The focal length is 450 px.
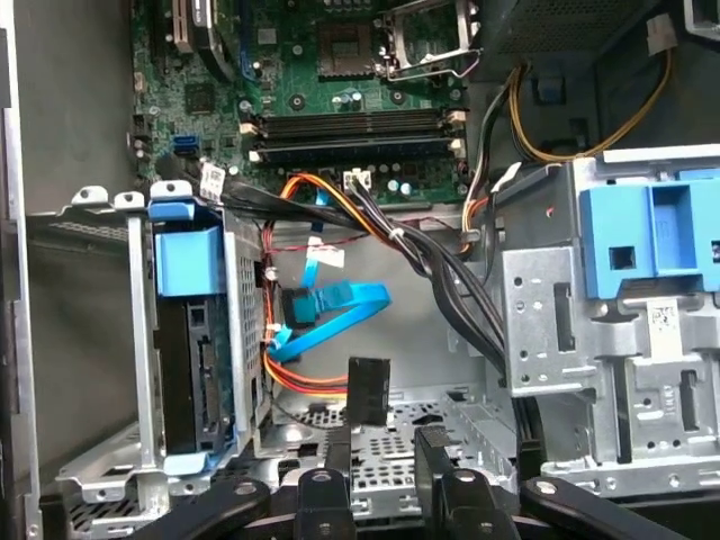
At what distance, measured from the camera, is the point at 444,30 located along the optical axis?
0.332 m

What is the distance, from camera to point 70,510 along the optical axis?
174 millimetres

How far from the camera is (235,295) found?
197mm

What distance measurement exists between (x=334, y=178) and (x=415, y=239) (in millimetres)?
81

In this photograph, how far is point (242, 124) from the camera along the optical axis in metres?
0.311

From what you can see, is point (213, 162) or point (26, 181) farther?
point (213, 162)

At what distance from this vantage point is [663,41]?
0.852 feet

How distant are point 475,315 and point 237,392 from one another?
5.01 inches

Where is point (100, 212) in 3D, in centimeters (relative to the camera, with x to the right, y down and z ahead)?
(-11.5, -2.8, 19.8)

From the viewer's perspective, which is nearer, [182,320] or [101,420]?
[182,320]

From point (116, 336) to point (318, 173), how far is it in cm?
17.4

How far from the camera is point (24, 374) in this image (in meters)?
0.173

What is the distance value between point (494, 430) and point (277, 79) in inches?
11.11

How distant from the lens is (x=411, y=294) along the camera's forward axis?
1.144 ft

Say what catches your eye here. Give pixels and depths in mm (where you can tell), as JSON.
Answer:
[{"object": "grey drive cage", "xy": [136, 339], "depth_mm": 187}, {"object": "disk", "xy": [199, 372], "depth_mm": 189}, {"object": "black cable plug", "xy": [368, 392]}]

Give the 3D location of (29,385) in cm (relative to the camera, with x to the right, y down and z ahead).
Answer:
(-12.9, 4.3, 17.3)

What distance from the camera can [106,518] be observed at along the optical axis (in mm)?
176

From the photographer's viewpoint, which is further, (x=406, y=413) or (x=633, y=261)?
(x=406, y=413)
